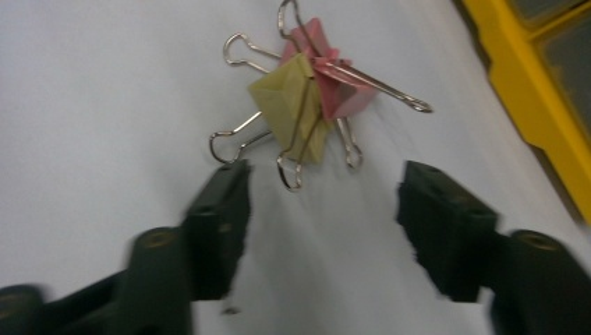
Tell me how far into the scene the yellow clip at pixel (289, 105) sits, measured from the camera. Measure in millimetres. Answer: 126 millimetres
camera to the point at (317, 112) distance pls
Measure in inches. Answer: 5.4 inches
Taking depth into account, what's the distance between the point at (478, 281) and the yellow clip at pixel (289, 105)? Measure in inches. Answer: 3.5 inches
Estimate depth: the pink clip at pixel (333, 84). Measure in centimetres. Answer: 13.3 centimetres
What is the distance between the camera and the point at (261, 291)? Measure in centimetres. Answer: 13.7 centimetres
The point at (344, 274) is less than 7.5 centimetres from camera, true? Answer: nope
